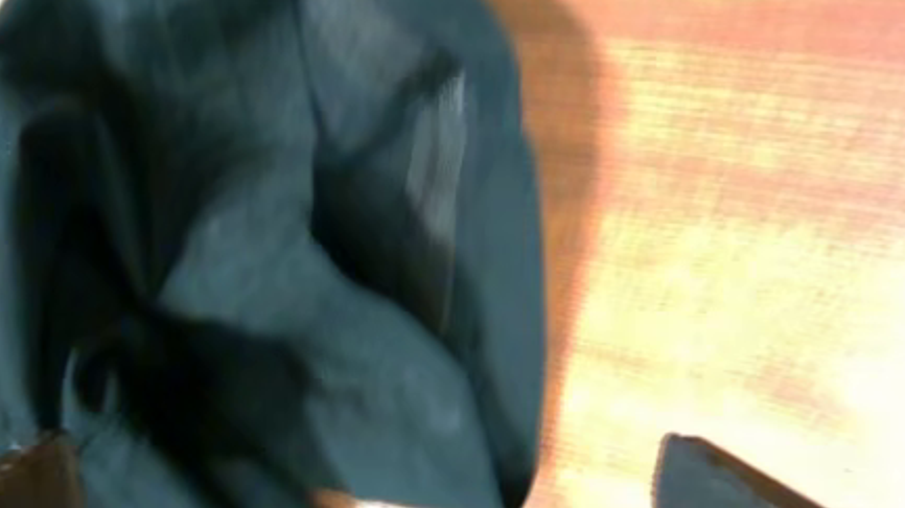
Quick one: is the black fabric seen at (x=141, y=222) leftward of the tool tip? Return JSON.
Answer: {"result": true}
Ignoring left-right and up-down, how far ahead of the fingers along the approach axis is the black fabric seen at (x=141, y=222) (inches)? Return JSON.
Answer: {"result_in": 5.1}
